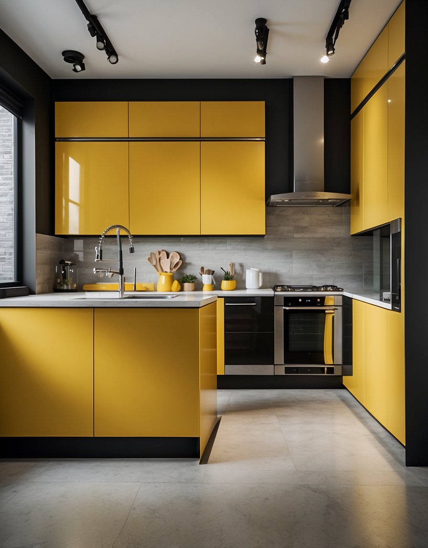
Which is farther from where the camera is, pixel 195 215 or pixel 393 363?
pixel 195 215

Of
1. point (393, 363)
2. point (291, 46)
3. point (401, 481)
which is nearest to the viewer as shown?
point (401, 481)

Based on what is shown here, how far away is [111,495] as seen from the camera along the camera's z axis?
2.17m

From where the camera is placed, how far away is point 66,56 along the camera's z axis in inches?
147

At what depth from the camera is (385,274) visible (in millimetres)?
3363

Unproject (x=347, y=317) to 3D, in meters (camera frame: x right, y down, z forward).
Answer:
(1.17, 0.38, 3.96)

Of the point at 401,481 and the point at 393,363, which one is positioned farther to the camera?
the point at 393,363

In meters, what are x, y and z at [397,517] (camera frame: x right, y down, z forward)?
(0.80, 1.05, 1.96)

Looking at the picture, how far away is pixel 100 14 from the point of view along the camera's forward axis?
3.15 metres

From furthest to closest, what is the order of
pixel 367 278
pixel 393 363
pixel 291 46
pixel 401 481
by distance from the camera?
1. pixel 367 278
2. pixel 291 46
3. pixel 393 363
4. pixel 401 481

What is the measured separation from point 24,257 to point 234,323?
1.89 metres

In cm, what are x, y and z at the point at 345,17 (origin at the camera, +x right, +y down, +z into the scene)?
(86, -167, 295)

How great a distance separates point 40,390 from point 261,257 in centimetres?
260

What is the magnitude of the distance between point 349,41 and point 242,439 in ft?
10.1

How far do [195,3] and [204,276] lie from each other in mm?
2297

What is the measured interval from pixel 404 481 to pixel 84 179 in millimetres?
3493

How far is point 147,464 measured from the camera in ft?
8.29

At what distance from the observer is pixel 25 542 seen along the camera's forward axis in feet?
5.85

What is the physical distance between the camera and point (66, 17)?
10.4ft

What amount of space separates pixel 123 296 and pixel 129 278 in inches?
62.0

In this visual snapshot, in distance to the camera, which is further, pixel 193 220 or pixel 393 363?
pixel 193 220

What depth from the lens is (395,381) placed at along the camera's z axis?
2750 millimetres

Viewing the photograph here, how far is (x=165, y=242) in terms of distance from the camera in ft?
15.0
